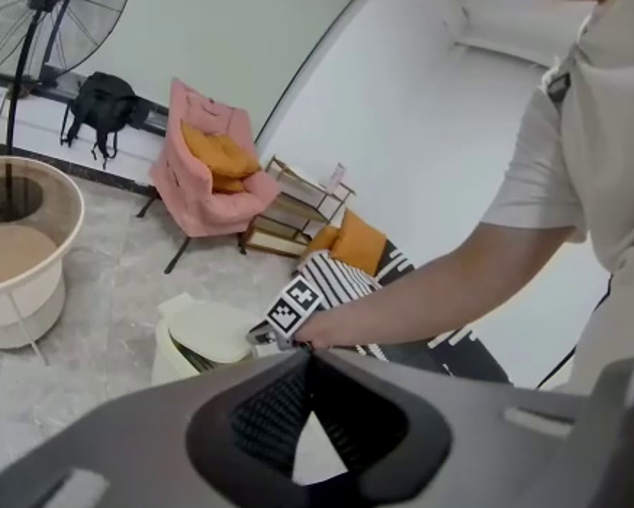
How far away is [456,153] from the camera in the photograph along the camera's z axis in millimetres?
1573

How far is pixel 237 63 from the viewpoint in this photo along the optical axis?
1195 mm

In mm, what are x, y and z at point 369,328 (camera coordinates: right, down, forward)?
(85, 121, 344)

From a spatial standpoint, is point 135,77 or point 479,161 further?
point 479,161

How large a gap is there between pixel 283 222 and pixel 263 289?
0.805 metres

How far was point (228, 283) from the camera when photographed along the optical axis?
1.271m

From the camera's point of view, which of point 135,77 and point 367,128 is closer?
point 135,77

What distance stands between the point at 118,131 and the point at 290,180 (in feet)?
4.427

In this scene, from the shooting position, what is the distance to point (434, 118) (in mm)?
1717

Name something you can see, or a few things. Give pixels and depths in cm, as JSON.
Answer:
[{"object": "bin", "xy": [198, 338], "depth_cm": 49.8}]

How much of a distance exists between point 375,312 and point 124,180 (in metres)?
1.774

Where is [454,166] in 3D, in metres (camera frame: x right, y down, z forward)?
(1.144, -0.709, 1.580)

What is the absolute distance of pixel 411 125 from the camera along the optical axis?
1874mm

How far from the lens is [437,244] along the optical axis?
1.616 m

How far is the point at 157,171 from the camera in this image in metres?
1.004

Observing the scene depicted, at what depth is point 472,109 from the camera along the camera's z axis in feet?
4.851

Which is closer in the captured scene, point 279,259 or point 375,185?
point 279,259

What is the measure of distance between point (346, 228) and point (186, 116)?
47.90 inches
